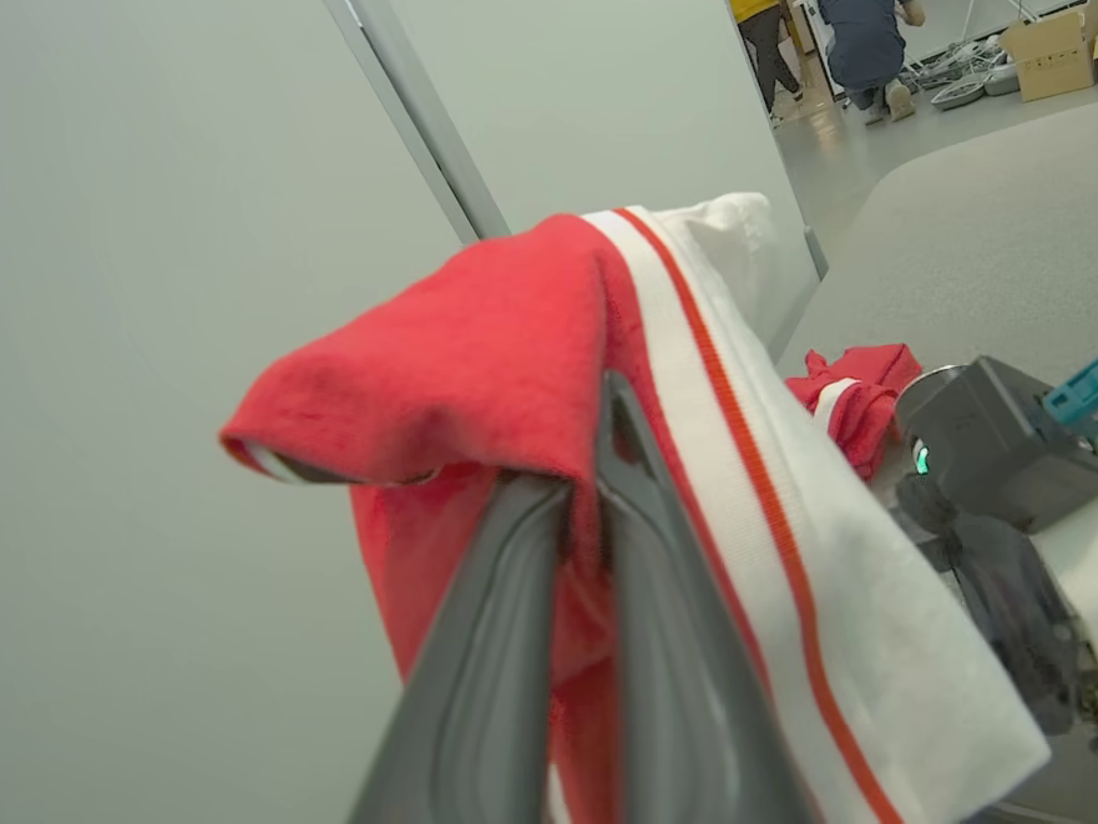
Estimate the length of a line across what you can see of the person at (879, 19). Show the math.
Real size ≈ 48.5 cm
Edge pixels: (830, 29), (923, 11)
Apparent size = √((923 - 830)² + (29 - 11)²) = 95 px
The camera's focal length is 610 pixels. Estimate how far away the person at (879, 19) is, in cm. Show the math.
Depth = focal length × real size / apparent size = 610 × 48.5 / 95 = 311.4 cm
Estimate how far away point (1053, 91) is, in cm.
230.4
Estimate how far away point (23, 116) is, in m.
0.419
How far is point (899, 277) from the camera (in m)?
0.798
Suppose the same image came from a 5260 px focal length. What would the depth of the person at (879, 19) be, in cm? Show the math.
Depth = focal length × real size / apparent size = 5260 × 48.5 / 95 = 2685.4 cm
